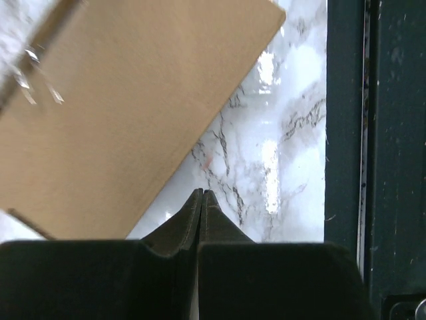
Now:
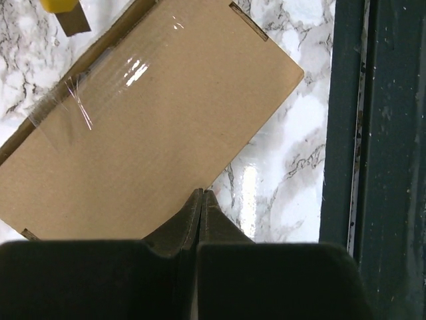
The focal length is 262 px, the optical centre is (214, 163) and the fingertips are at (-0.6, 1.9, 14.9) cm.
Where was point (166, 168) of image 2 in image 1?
[142, 136]
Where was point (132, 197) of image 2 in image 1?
[111, 168]
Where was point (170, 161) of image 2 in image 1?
[145, 128]
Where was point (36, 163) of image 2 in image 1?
[11, 142]
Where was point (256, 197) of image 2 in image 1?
[252, 162]
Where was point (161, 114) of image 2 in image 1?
[131, 79]
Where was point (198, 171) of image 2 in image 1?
[176, 135]
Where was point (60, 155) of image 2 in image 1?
[33, 132]
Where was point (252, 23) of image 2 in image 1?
out of view
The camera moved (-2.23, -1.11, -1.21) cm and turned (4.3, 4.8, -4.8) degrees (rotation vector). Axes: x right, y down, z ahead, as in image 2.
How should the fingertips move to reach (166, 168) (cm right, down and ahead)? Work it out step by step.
Match in image 1: (142, 136)
Lens distortion: small
With the camera's turn undone = (142, 136) rotated by (-4.3, -4.8, 4.8) degrees = (120, 148)
Disparity in x = 120 - 166 = -46 px
Pixels from centre = 120 - 214 = -94 px
Depth = (focal length * move right - pixels from centre * move ahead) / disparity = (262 * (-2.23) - (-94) * (-1.21)) / (-46) = (-584.26 - 113.74) / (-46) = -698 / (-46) = 15.2 cm
Right of the camera = (x - centre x) * depth / focal length = (166 - 214) * 15.2 / 262 = -2.8 cm
Down from the camera = (y - centre y) * depth / focal length = (168 - 163) * 15.2 / 262 = 0.3 cm
From the fingertips = (right, down, depth) - fingertips = (-2.8, 0.3, 15.2) - (-0.6, 1.9, 14.9) = (-2.2, -1.6, 0.3) cm
Between the fingers? maybe
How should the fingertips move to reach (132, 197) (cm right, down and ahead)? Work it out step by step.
Match in image 1: (111, 168)
Lens distortion: small
With the camera's turn undone = (111, 168) rotated by (-4.3, -4.8, 4.8) degrees = (83, 178)
Disparity in x = 83 - 132 = -49 px
Pixels from centre = 83 - 214 = -131 px
Depth = (focal length * move right - pixels from centre * move ahead) / disparity = (262 * (-2.23) - (-131) * (-1.21)) / (-49) = (-584.26 - 158.51) / (-49) = -742.77 / (-49) = 15.2 cm
Right of the camera = (x - centre x) * depth / focal length = (132 - 214) * 15.2 / 262 = -4.8 cm
Down from the camera = (y - centre y) * depth / focal length = (197 - 163) * 15.2 / 262 = 2.0 cm
From the fingertips = (right, down, depth) - fingertips = (-4.8, 2.0, 15.2) - (-0.6, 1.9, 14.9) = (-4.2, 0.1, 0.3) cm
Between the fingers? maybe
